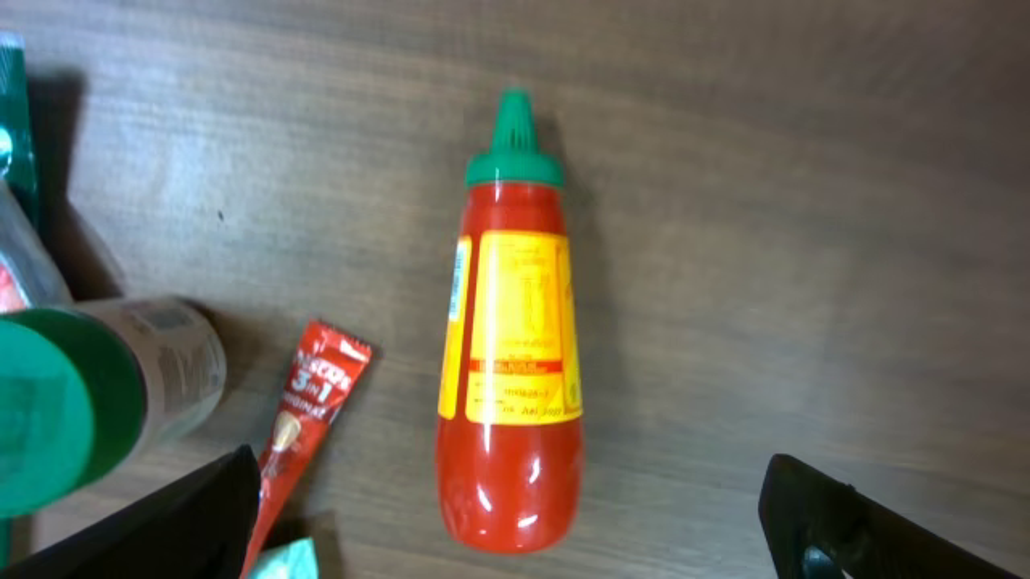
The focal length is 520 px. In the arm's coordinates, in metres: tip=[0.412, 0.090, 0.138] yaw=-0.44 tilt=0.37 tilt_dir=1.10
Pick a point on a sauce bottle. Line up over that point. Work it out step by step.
Sauce bottle: pixel (514, 378)
Spot straight below the gripper: (507, 364)
Offset right in the picture ≈ 0.003 m
Offset up in the picture ≈ -0.005 m
Picture right, in the arm's axes = (cos(yaw), sin(yaw)) = (cos(-0.44), sin(-0.44)) = (0.905, -0.426)
Picture up, in the arm's axes = (-sin(yaw), cos(yaw)) = (0.426, 0.905)
Move = offset right × picture right + offset up × picture up = 0.003 × (0.905, -0.426) + (-0.005) × (0.426, 0.905) = (0.001, -0.006) m
Target = tip + move = (0.412, 0.090) + (0.001, -0.006) = (0.413, 0.084) m
Distance to move = √(0.001² + (-0.006)²) = 0.006 m
Lined up before moving (within 0.02 m)? 0.006 < 0.02, so yes
